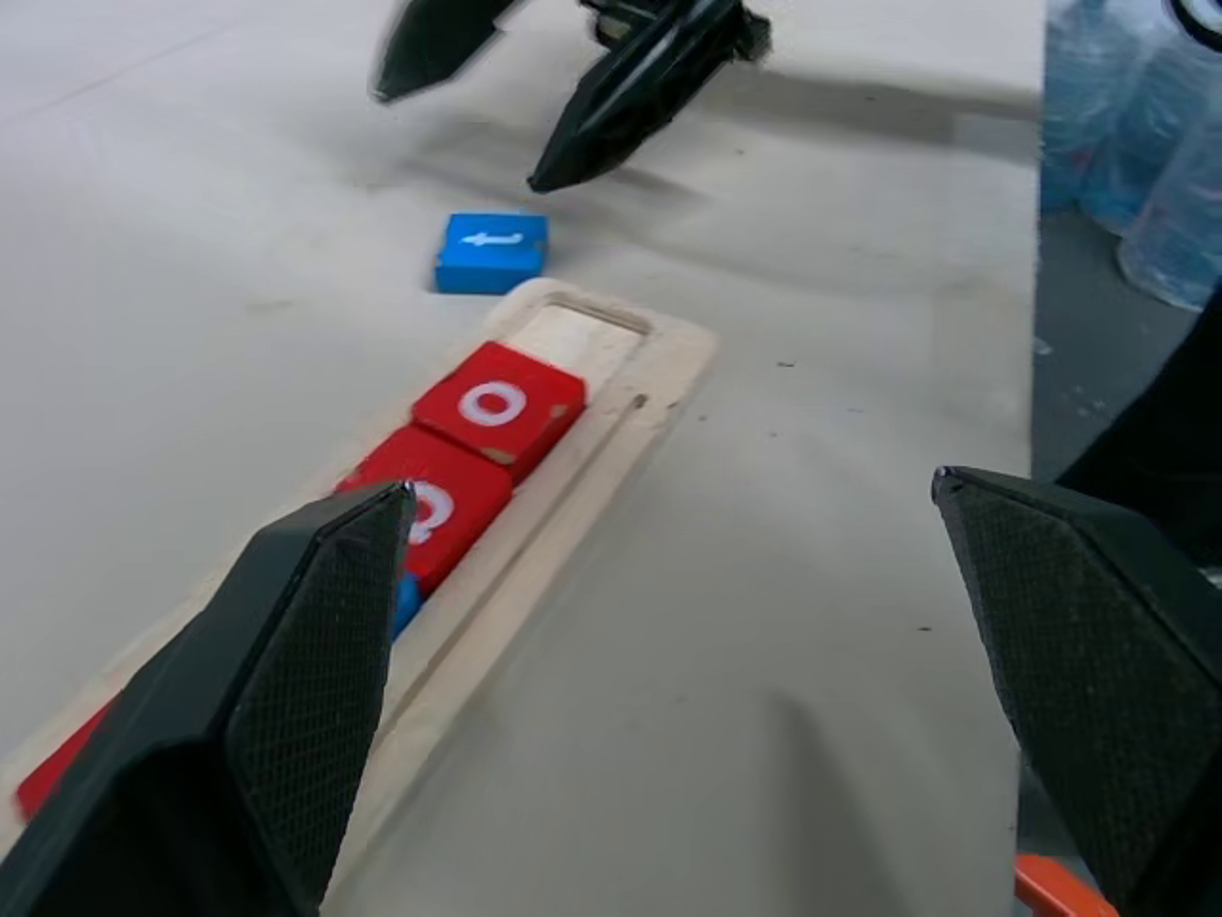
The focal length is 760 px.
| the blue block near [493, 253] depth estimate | 8 in. |
